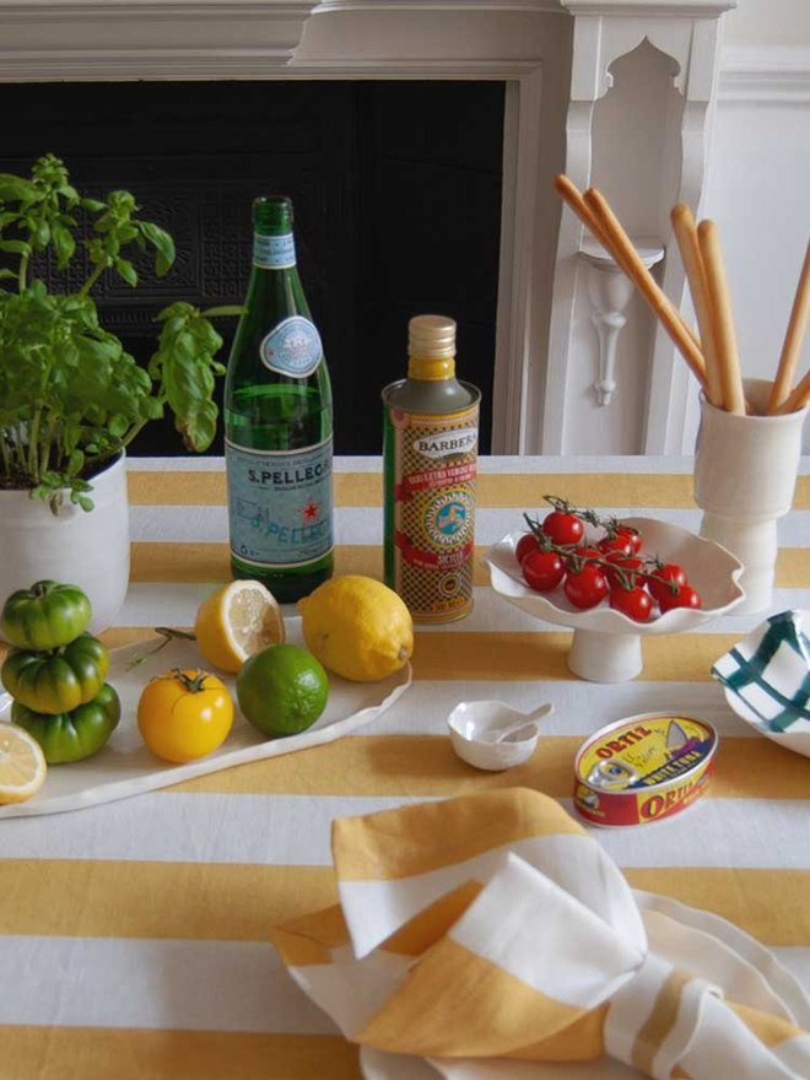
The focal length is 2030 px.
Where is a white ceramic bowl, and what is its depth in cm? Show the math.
Pixel: (611, 626)
Endpoints: (498, 594), (739, 579)
Apparent span = √((739 − 498)² + (594 − 579)²) = 241 px
Real span ≈ 16.7 cm
Depth = focal length × real span ÷ apparent span = 2030 × 16.7 ÷ 241 = 140.7 cm
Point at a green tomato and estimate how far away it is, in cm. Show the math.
Pixel: (73, 727)
Endpoints: (14, 723), (119, 717)
Apparent span = √((119 − 14)² + (723 − 717)²) = 105 px
Real span ≈ 6.8 cm
Depth = focal length × real span ÷ apparent span = 2030 × 6.8 ÷ 105 = 131.5 cm
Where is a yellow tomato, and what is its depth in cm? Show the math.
Pixel: (184, 714)
Endpoints: (141, 734), (228, 695)
Apparent span = √((228 − 141)² + (734 − 695)²) = 95 px
Real span ≈ 6.1 cm
Depth = focal length × real span ÷ apparent span = 2030 × 6.1 ÷ 95 = 130.3 cm
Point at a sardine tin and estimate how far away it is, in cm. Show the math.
Pixel: (643, 768)
Endpoints: (574, 798), (717, 738)
Apparent span = √((717 − 574)² + (798 − 738)²) = 155 px
Real span ≈ 9.8 cm
Depth = focal length × real span ÷ apparent span = 2030 × 9.8 ÷ 155 = 128.3 cm
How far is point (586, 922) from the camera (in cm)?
107.3
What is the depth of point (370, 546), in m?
1.603
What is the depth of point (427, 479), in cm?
142.5
